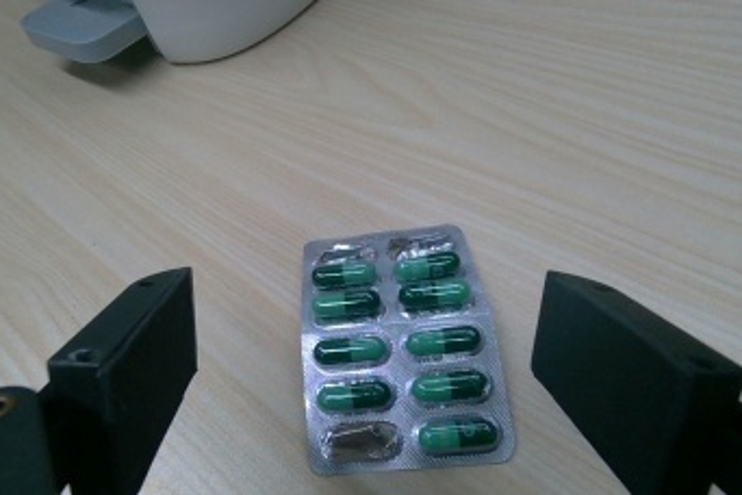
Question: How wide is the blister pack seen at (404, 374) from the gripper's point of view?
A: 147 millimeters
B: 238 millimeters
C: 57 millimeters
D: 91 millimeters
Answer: C: 57 millimeters

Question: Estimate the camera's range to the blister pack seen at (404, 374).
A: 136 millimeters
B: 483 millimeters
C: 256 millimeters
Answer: A: 136 millimeters

